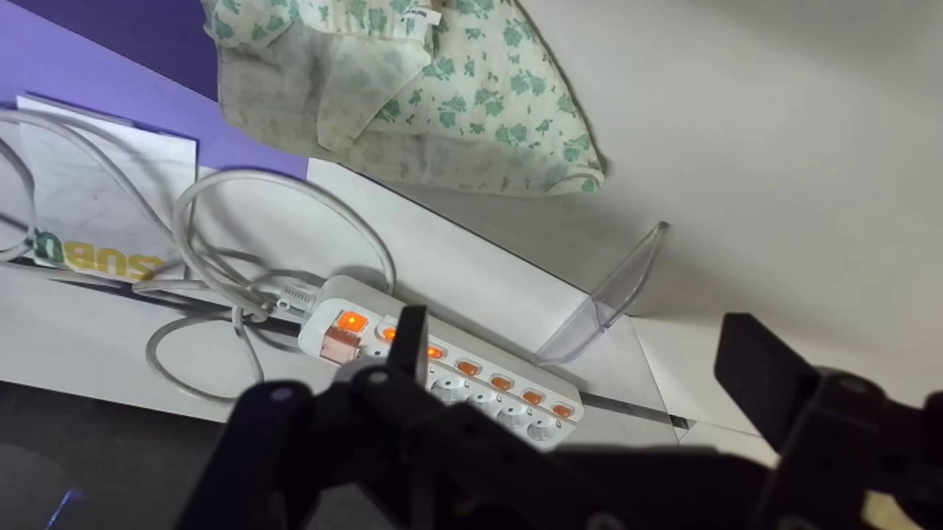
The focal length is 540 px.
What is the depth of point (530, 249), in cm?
51.5
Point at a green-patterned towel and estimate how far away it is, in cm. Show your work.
Location: (407, 89)
Edges: (219, 97), (572, 97)
Apparent span = 572 - 219 = 353 px
True span ≈ 26.2 cm
Depth = focal length × true span / apparent span = 540 × 26.2 / 353 = 40.1 cm
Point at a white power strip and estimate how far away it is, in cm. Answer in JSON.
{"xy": [479, 376], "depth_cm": 54.7}
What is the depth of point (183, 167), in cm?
43.9
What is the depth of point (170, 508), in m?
0.553
